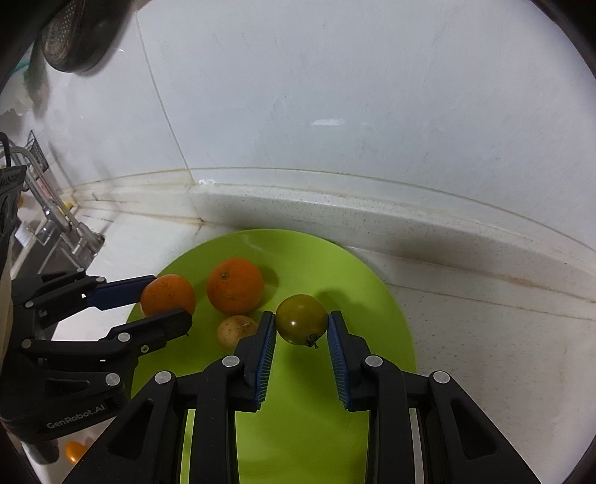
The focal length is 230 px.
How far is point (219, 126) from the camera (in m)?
0.154
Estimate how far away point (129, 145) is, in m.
0.194
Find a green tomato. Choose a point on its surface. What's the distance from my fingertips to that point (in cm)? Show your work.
Where the fingertips would meet: pixel (303, 319), depth: about 12.9 cm
Green tomato: pixel (301, 318), depth: about 10.2 cm
Forward = object depth - fingertip depth = 10.2 - 12.9 = -2.7 cm
Right of the fingertips: about -0.1 cm
Down from the fingertips: about -0.8 cm
Straight-line distance = sqrt(forward^2 + right^2 + down^2) = sqrt((-2.7)^2 + (-0.1)^2 + (-0.8)^2) = 2.8 cm
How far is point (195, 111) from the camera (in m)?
0.146
